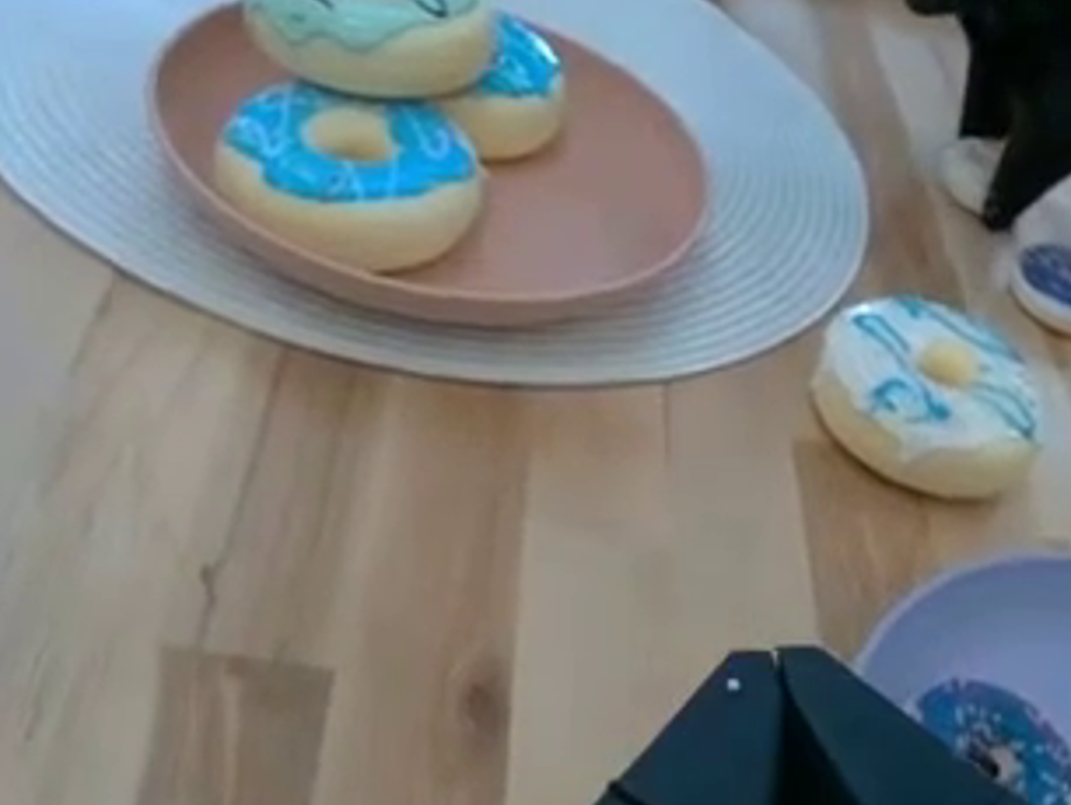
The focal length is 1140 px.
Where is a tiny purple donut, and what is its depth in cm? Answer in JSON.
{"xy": [978, 719], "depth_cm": 29.7}
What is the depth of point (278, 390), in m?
0.331
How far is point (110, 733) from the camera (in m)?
0.249
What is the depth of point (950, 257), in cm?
49.9
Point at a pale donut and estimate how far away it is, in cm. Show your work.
Position in the image: (365, 5)
Edge pixels: (243, 14), (491, 14)
Span in the image = 491 - 243 = 248 px
Real span ≈ 8.0 cm
Distance from the camera = focal length × real span / span in the image = 1140 × 8.0 / 248 = 36.8 cm
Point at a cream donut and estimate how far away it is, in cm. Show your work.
Position in the image: (925, 393)
Edge pixels: (821, 361), (1036, 433)
Span in the image = √((1036 - 821)² + (433 - 361)²) = 227 px
Real span ≈ 7.5 cm
Distance from the camera = focal length × real span / span in the image = 1140 × 7.5 / 227 = 37.7 cm
